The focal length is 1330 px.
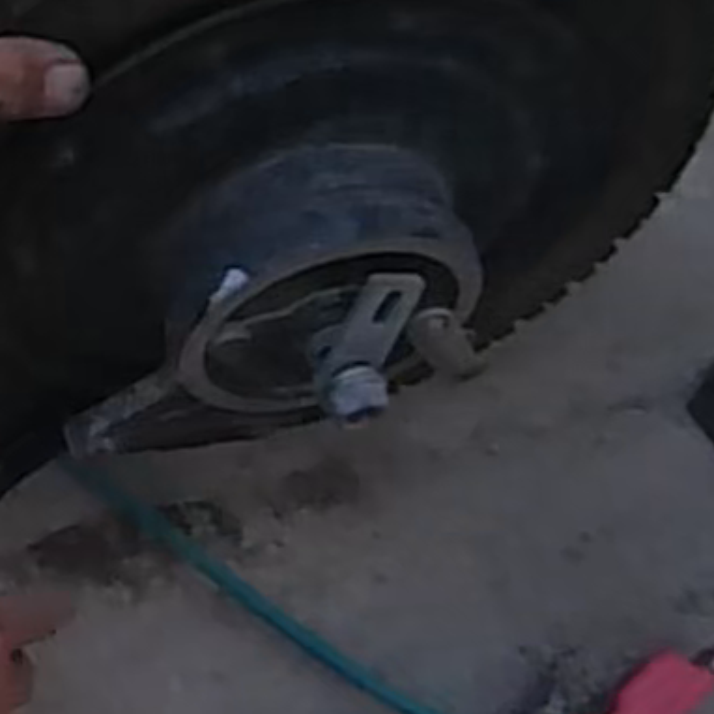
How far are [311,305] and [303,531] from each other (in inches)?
11.24

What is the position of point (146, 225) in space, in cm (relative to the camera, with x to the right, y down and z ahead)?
(-8.1, -5.1, 51.8)

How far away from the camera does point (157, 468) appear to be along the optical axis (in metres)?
0.784

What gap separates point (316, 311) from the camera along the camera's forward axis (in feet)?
1.725

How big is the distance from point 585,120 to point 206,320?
7.17 inches

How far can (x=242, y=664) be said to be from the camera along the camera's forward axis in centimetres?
72.9

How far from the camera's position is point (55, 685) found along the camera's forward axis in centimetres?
71.2

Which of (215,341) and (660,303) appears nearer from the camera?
(215,341)

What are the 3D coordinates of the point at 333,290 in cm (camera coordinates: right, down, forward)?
(-0.9, -2.5, 51.7)

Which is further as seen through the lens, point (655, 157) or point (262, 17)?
point (655, 157)

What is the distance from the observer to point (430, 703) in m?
0.721

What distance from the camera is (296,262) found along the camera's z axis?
48.5cm

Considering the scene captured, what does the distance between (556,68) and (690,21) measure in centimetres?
5.3

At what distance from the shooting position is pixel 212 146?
1.606 ft

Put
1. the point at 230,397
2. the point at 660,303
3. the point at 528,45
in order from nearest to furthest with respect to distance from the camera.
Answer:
1. the point at 528,45
2. the point at 230,397
3. the point at 660,303

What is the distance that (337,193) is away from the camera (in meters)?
0.495

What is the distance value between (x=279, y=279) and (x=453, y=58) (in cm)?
10.1

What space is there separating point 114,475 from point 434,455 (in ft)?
0.628

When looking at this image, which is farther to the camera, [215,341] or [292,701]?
[292,701]

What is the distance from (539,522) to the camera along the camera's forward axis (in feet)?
2.609

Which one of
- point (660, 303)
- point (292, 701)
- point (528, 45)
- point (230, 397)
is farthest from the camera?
point (660, 303)

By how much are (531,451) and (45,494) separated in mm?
292

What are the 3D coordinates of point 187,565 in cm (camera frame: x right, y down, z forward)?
(-9.7, 11.9, 75.3)
